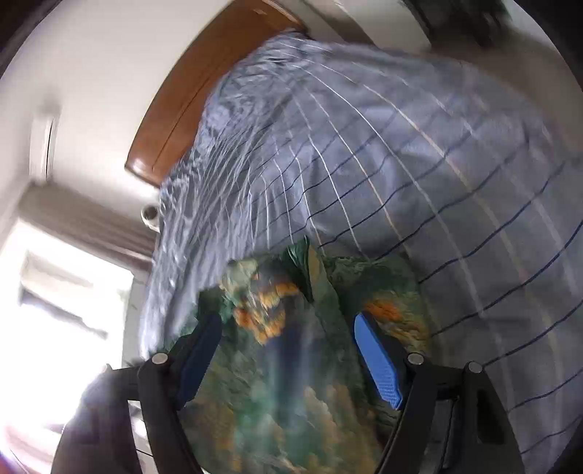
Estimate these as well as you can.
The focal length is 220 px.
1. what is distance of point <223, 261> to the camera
The distance from the camera to point <223, 261> is 494 mm.
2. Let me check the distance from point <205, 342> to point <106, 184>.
The 3D distance between point <205, 342> and point <106, 184> comes to 2581 mm.
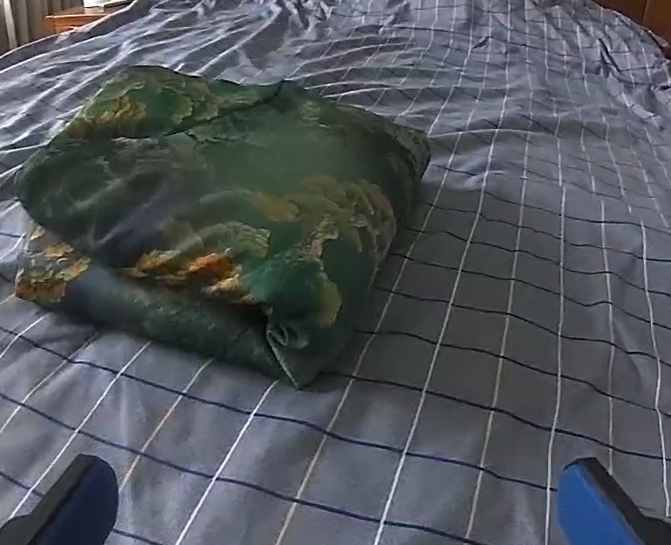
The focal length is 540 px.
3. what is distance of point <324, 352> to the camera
The distance from the camera to point <324, 352> is 337 mm.
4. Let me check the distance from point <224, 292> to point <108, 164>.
The 3D distance between point <224, 292> and point <108, 164> comes to 129 mm.
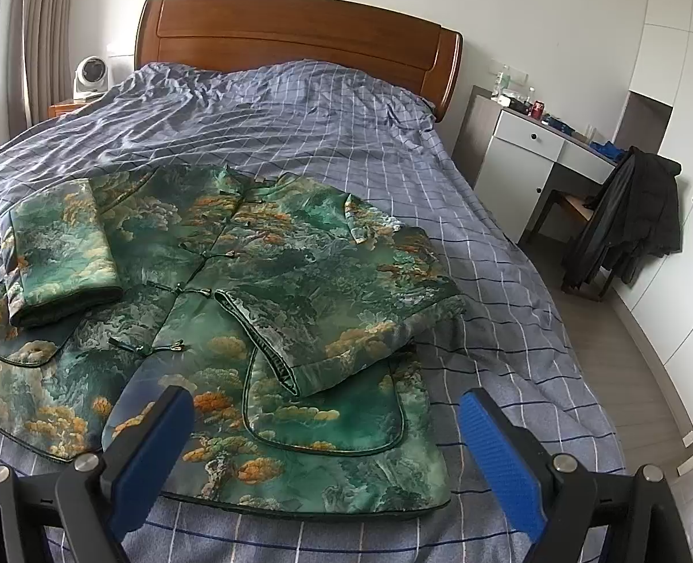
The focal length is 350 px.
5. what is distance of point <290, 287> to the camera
The distance from the camera to point <290, 287> is 373 mm.
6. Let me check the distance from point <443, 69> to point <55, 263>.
The 3D distance between point <443, 69> and point <55, 263> comes to 1937 mm.
